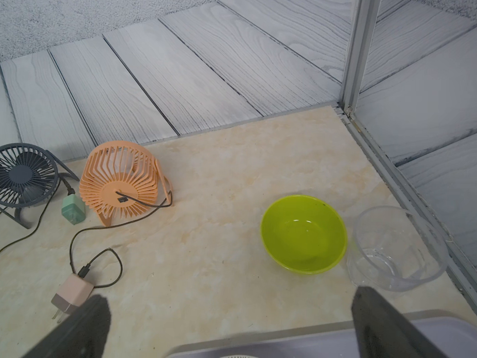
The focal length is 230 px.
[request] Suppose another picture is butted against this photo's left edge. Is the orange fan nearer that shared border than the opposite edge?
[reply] Yes
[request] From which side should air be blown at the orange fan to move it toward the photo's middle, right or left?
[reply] Left
